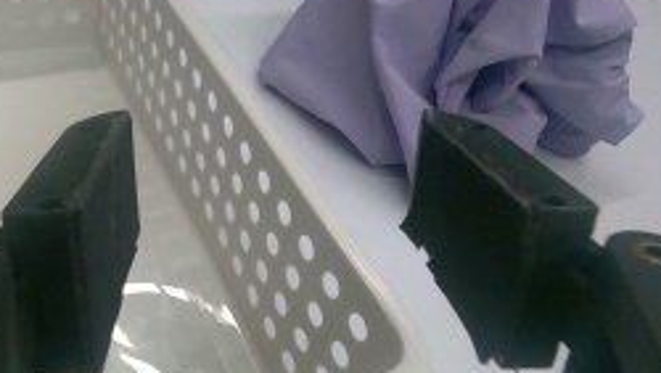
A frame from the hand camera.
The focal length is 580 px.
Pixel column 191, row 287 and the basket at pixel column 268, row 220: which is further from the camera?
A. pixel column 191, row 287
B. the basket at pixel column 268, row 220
A. pixel column 191, row 287
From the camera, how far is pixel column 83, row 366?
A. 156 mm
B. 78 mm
B. 78 mm
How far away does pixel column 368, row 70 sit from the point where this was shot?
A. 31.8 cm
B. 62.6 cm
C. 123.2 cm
A. 31.8 cm
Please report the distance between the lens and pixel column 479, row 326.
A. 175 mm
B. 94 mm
B. 94 mm
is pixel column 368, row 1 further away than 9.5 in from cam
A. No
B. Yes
B. Yes
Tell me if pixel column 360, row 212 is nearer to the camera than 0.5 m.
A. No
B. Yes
B. Yes
